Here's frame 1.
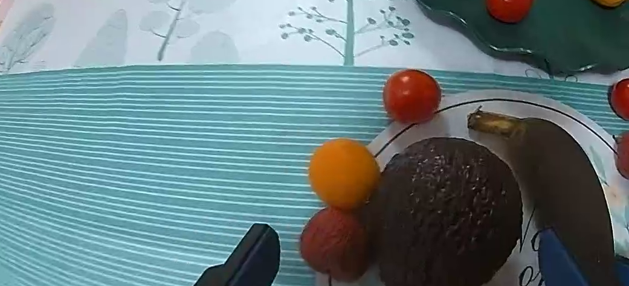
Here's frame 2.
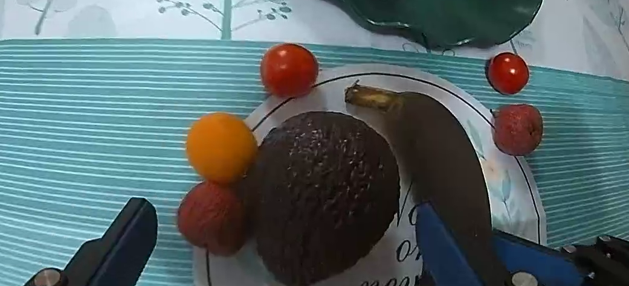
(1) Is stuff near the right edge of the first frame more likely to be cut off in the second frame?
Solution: No.
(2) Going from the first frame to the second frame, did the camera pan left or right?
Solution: Right.
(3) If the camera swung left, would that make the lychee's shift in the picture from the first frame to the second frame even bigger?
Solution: No.
